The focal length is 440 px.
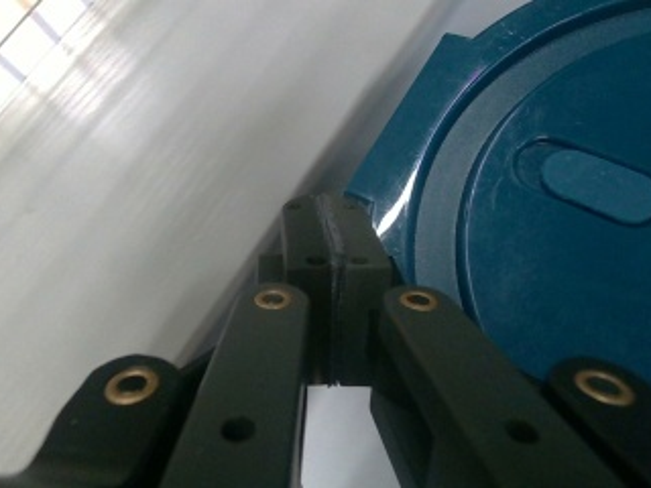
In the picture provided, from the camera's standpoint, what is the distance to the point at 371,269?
8.8 cm

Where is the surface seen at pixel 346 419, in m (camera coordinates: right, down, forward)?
(0.007, 0.060, 0.151)

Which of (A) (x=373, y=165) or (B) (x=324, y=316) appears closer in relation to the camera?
(B) (x=324, y=316)

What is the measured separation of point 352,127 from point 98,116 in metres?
0.114

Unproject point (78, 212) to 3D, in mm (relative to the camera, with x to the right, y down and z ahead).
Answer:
(-104, -13, 177)

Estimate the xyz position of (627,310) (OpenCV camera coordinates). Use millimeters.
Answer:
(71, 16, 110)

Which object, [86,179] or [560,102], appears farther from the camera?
[86,179]

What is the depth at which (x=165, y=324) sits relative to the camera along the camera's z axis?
15.9cm

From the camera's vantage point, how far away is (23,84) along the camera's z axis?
204mm

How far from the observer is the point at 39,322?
165 mm

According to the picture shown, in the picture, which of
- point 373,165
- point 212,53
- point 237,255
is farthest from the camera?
point 212,53

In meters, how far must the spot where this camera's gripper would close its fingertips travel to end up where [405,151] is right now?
0.042

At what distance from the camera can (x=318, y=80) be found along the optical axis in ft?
0.591

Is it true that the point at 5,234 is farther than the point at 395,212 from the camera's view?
Yes

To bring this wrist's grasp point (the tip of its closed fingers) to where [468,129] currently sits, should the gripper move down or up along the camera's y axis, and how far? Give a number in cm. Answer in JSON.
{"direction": "up", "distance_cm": 2.8}

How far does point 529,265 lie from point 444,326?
5.7 centimetres

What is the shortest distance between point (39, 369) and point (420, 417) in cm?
15.4

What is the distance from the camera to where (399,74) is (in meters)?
0.187

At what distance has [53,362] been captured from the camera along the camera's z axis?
0.159 meters

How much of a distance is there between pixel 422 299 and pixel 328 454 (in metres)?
0.091

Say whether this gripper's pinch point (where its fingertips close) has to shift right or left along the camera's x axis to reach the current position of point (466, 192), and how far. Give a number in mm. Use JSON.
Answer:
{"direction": "right", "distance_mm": 43}

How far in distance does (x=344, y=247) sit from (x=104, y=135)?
146 millimetres

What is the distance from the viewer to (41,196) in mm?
183

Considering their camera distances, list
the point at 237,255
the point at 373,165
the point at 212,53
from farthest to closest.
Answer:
the point at 212,53
the point at 237,255
the point at 373,165

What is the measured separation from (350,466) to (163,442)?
0.355 feet

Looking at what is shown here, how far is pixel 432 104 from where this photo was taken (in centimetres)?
13.3

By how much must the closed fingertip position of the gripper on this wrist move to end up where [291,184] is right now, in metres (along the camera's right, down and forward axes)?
(-0.009, -0.018, 0.061)
